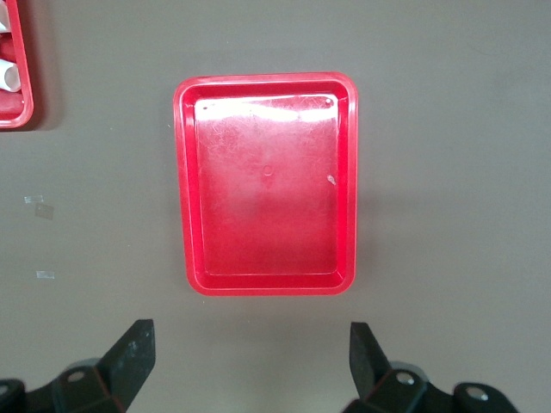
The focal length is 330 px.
The physical width of the plain red tray at pixel (x=267, y=142) comes out to 26 cm.
